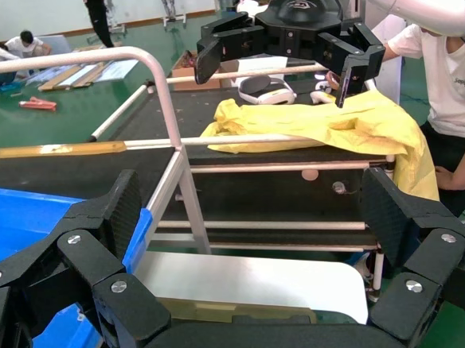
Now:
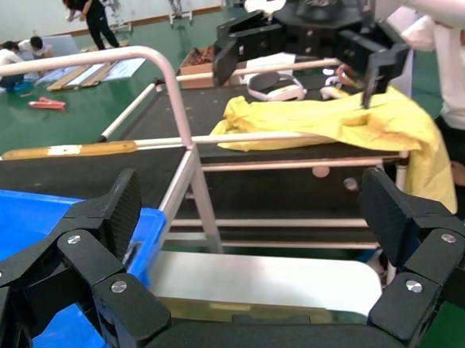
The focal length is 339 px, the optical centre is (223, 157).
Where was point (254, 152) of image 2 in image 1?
[243, 154]
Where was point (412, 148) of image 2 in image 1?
[398, 152]
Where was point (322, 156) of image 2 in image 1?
[310, 160]
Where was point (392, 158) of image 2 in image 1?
[379, 162]
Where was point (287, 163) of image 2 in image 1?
[276, 165]
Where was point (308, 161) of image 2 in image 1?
[297, 164]
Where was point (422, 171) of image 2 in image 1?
[407, 175]
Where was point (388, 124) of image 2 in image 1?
[374, 128]
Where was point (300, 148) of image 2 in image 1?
[289, 151]
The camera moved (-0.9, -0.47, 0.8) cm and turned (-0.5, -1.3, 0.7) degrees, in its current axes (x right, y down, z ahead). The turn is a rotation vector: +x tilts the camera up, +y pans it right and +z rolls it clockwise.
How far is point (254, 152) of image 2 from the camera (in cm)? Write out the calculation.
Same point in image 1: (243, 154)
Lens distortion: small
Without the rotation = (243, 154) rotated by (0.5, 1.3, -0.7) degrees = (251, 151)
Shift in x = 251 − 254 = -3 px, too small to triangulate
Depth ≈ 116.3 cm
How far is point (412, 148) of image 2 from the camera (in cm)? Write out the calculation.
Same point in image 1: (398, 152)
Lens distortion: small
Without the rotation = (398, 152) rotated by (0.5, 1.3, -0.7) degrees = (408, 147)
Shift in x = 408 − 412 = -4 px, too small to triangulate
Depth ≈ 111.5 cm
